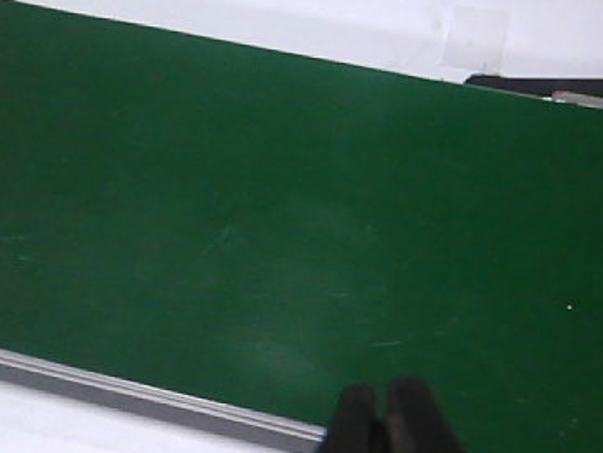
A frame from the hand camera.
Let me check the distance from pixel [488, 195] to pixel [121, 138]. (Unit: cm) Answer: 14.9 centimetres
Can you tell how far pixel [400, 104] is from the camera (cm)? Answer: 32.7 centimetres
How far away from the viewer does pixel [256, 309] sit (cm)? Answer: 29.8 centimetres
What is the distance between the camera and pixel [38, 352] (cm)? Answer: 30.1 centimetres
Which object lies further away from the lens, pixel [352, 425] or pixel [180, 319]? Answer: Pixel [180, 319]
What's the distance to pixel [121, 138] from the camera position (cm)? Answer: 33.7 centimetres
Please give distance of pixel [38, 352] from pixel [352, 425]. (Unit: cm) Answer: 22.7 centimetres
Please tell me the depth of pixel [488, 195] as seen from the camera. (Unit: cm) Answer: 30.5 centimetres
